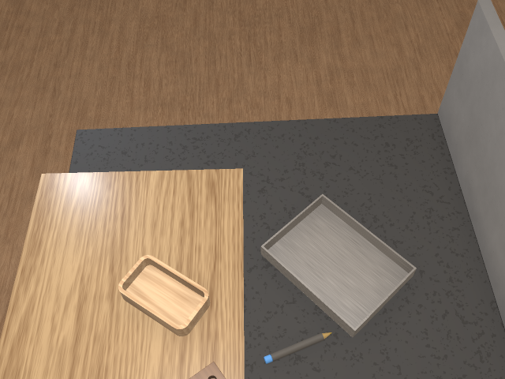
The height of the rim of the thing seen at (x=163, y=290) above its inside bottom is 0.022 meters.
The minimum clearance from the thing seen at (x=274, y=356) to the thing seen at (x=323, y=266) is 0.018 meters.
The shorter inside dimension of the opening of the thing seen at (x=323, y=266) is 0.138 meters.
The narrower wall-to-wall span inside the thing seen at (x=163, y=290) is 0.062 meters.
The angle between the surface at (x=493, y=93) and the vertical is 0 deg.
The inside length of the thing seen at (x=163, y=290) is 0.117 meters.
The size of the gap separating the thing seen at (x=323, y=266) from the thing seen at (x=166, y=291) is 0.112 meters.
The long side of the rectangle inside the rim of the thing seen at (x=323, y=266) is 0.188 meters.
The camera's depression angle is 55 deg.
